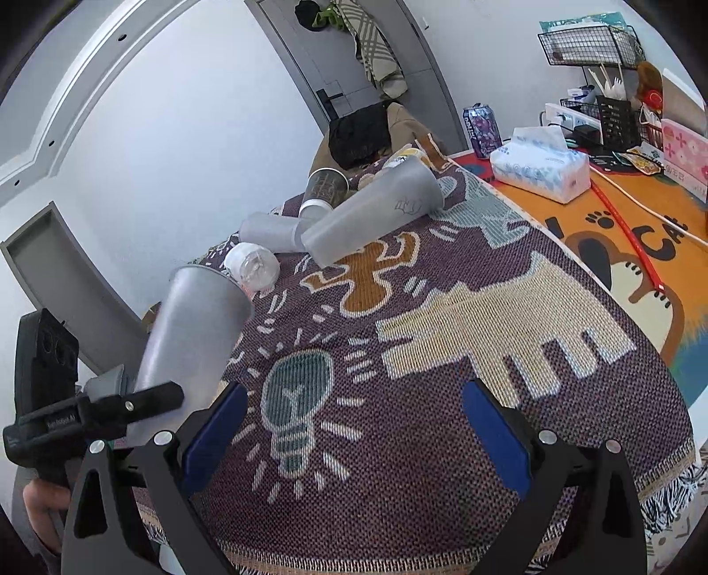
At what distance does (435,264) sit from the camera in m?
0.28

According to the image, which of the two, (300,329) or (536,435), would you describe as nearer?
(536,435)

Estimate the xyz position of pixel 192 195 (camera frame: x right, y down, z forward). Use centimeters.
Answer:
(-123.0, -81.9, 168.8)

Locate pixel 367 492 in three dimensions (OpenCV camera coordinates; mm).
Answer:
(8, 122, 145)

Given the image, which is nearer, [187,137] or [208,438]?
[208,438]

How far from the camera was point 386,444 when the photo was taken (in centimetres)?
16.7

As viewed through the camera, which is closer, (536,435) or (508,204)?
(536,435)

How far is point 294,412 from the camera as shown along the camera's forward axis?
0.22m

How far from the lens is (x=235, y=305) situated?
0.19m

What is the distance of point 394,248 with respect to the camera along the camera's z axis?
0.34m

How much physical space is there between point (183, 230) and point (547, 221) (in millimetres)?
2333

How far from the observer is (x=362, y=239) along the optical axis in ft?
1.16

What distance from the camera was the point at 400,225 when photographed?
35.0 cm

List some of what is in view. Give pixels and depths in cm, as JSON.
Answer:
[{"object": "tissue pack", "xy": [540, 170], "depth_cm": 26.2}, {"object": "cup", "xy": [190, 341], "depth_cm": 16.5}, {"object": "blanket", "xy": [443, 376], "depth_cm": 18.5}]

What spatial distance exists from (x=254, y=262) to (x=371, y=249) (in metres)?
0.17

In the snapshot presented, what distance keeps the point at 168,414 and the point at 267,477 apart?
94mm

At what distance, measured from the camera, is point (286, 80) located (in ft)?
4.13

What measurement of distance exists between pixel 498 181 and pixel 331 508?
0.48 m
